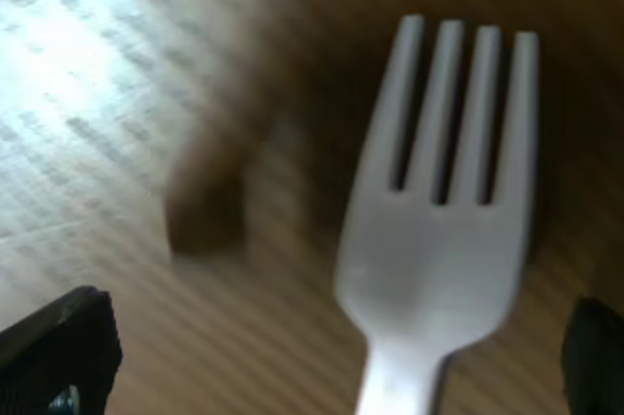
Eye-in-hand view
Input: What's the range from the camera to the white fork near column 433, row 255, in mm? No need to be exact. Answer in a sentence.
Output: The picture puts the white fork near column 433, row 255 at a depth of 91 millimetres.
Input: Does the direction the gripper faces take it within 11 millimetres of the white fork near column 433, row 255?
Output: No.
